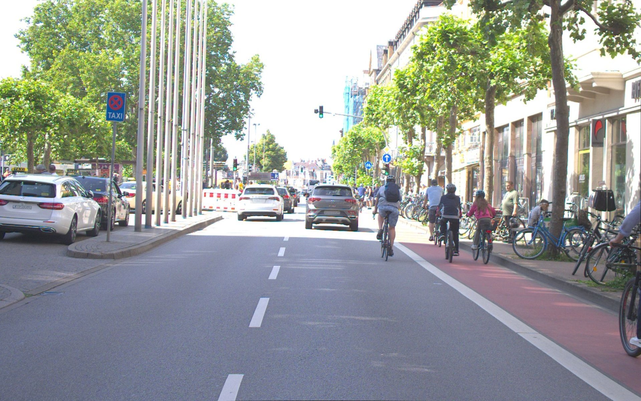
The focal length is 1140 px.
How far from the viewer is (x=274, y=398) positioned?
825 centimetres

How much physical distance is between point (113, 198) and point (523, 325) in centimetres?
1872

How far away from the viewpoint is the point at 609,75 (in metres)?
35.1

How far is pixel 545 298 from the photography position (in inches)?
665

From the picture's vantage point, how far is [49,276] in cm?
1794

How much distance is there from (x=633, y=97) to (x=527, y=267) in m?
15.0

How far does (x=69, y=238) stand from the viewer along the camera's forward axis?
25.0m

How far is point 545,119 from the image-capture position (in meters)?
49.9

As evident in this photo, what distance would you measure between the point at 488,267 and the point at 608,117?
16115 mm

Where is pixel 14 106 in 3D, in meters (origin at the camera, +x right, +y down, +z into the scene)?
(-13.76, -4.04, 51.84)

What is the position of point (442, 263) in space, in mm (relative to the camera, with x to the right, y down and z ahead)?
(2628, 1399, 24162)

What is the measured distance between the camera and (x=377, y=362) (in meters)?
10.1

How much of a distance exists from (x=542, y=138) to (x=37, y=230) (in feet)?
99.4

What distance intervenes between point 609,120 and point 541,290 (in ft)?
68.0

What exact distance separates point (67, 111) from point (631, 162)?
27206 millimetres

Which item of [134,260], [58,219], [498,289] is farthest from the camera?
[58,219]

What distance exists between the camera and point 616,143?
3707cm

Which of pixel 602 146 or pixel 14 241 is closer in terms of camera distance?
pixel 14 241

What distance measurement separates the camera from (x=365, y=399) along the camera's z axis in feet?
27.1

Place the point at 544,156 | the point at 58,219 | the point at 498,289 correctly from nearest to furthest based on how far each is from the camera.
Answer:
1. the point at 498,289
2. the point at 58,219
3. the point at 544,156

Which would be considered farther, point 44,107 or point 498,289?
point 44,107

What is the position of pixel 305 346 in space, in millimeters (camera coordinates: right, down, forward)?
(-121, 1408, 10833)

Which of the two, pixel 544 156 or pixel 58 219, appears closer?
pixel 58 219
